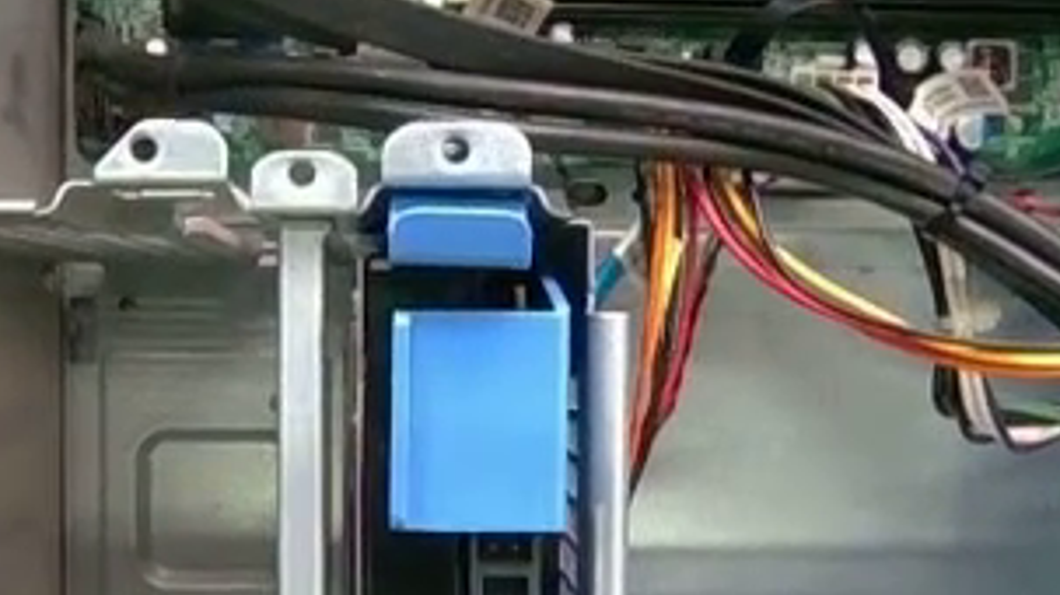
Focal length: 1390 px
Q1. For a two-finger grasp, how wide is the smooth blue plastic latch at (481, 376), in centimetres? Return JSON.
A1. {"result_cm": 2.0}

